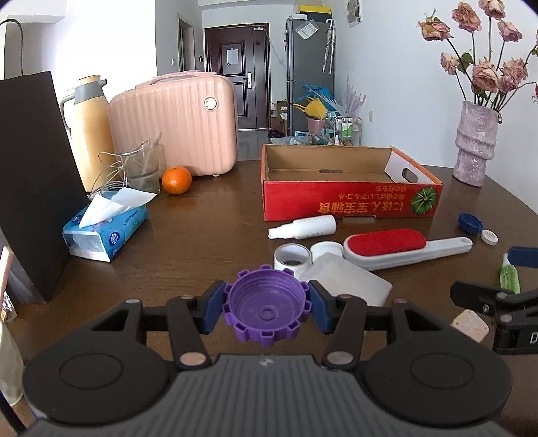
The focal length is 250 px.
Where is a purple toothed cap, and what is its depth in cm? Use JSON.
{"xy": [266, 307], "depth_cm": 14.4}
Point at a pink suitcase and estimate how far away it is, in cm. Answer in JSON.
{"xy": [187, 107], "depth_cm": 46.9}
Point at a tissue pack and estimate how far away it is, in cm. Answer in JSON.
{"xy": [100, 241], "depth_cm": 30.0}
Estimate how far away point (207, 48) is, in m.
3.715
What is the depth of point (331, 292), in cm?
22.5
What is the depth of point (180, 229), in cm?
39.3
